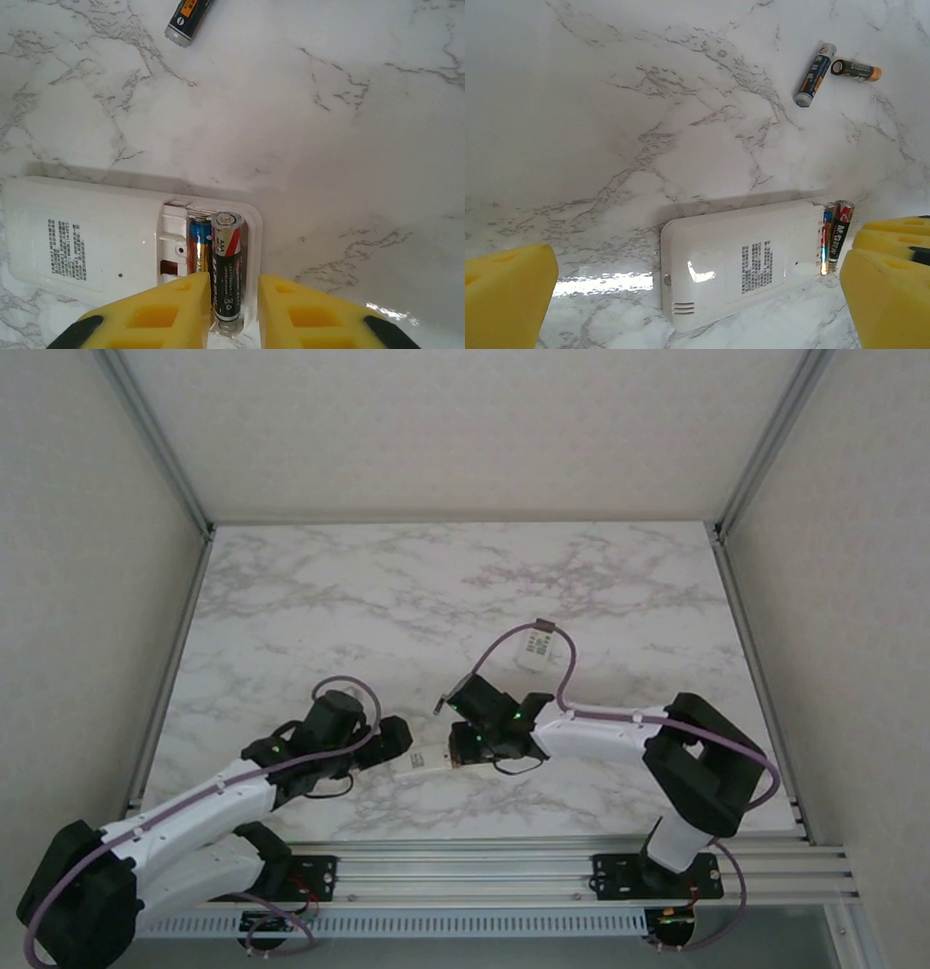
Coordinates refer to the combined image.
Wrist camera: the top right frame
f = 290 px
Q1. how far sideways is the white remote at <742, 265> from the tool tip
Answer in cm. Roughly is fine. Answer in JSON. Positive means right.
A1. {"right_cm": 2}

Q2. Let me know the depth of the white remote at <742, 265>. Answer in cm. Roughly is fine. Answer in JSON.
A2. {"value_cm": 14}

